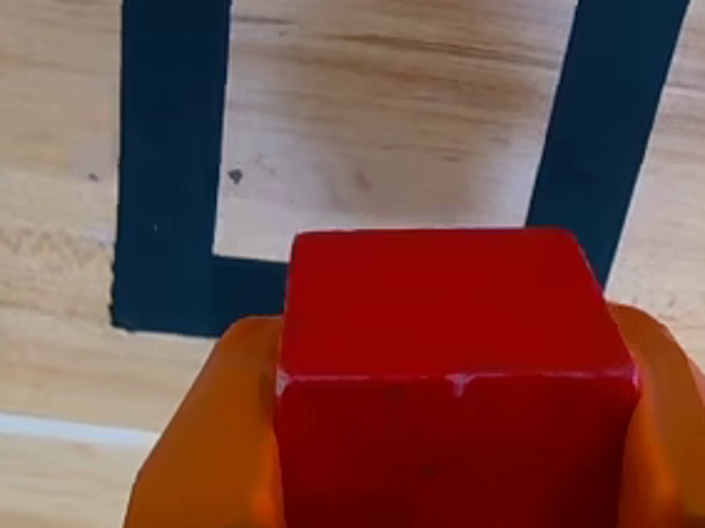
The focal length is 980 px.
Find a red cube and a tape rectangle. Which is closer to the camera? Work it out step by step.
Red cube: pixel (452, 369), depth ~ 10.8 cm
Tape rectangle: pixel (170, 58), depth ~ 18.3 cm
Compare the depths: 10.8 < 18.3
Answer: red cube
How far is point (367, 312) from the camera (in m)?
0.119
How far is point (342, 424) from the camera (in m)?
0.110
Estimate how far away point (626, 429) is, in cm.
11.1
